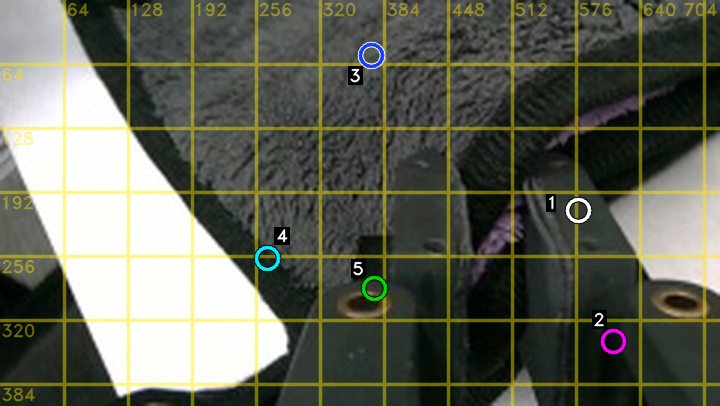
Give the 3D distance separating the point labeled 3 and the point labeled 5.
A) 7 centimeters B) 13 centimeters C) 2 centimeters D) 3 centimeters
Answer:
A)
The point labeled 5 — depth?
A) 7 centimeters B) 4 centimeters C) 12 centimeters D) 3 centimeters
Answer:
A)
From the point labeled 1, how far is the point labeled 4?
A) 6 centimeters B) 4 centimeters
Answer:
A)
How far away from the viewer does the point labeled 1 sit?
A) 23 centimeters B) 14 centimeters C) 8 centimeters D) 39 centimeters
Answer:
C)
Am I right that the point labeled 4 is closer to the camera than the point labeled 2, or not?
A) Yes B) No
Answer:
B)
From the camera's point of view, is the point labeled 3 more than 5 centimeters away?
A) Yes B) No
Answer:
A)
